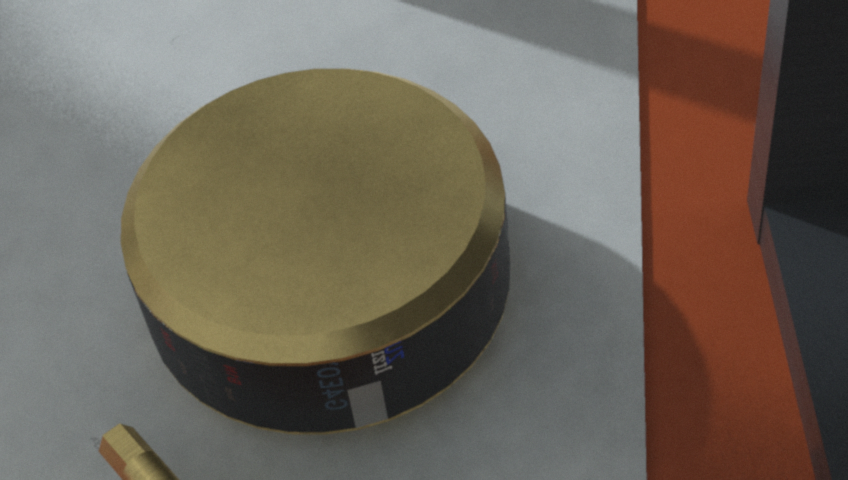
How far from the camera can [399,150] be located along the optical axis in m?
0.338

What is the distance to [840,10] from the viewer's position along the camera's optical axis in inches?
11.96

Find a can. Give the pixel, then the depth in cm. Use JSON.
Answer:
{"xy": [320, 249], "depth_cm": 32.2}

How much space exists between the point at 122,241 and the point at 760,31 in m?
0.180

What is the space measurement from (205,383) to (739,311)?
0.121 m

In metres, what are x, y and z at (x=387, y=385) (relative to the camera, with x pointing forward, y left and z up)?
(0.320, 0.008, -0.031)

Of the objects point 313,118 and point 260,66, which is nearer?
point 313,118

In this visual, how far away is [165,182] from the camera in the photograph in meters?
0.338

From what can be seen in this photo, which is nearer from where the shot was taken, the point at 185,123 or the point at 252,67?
the point at 185,123

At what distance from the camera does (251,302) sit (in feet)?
1.032

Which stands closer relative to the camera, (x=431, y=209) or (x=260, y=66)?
(x=431, y=209)

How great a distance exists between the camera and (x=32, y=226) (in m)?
0.381

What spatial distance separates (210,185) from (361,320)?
52 millimetres

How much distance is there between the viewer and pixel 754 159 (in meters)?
0.354

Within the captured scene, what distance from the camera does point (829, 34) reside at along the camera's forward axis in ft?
1.013

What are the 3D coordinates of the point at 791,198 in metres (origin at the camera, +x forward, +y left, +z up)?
(0.347, -0.084, 0.009)

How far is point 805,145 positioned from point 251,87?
126mm

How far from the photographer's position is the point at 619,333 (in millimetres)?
345
